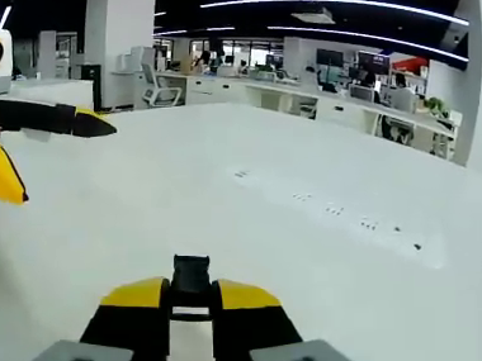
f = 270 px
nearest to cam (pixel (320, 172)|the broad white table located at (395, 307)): broad white table located at (395, 307)
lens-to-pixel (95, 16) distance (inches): 144
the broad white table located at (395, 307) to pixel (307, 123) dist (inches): 25
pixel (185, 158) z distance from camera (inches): 15
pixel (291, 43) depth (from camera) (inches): 179
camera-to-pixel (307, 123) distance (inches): 29
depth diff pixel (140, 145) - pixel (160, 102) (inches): -102
